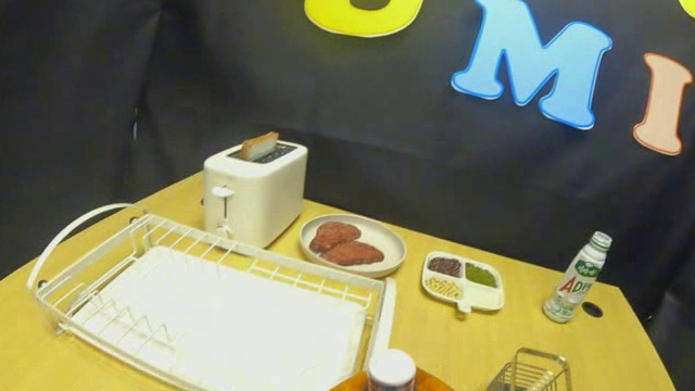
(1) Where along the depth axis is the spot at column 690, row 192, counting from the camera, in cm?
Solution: The camera is 61.3 centimeters from the spot at column 690, row 192.
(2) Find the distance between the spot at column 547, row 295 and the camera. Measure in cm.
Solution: 60.3 centimeters, roughly.
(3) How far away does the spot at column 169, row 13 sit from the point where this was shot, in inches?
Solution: Roughly 30.0 inches from the viewpoint.
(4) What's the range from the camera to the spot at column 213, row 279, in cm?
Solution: It's about 50.0 centimeters away.
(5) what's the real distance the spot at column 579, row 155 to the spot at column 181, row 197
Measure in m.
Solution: roughly 0.915 meters
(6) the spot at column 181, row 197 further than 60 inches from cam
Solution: No.
